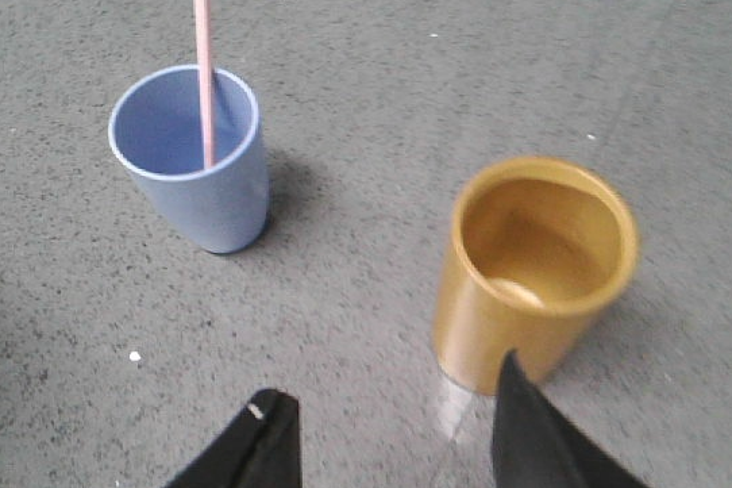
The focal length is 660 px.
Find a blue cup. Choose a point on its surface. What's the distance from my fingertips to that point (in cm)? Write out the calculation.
Where the fingertips would meet: at (396, 433), depth: about 11.7 cm
Blue cup: at (216, 206), depth: about 36.9 cm
Ahead = object depth - fingertip depth = 36.9 - 11.7 = 25.2 cm
Right of the fingertips: about -9.3 cm
Down from the fingertips: about -5.7 cm
Total distance = sqrt(ahead^2 + right^2 + down^2) = sqrt(25.2^2 + (-9.3)^2 + (-5.7)^2) = 27.5 cm
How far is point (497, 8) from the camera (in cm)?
55.0
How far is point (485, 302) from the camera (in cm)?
28.7
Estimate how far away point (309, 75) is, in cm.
51.5
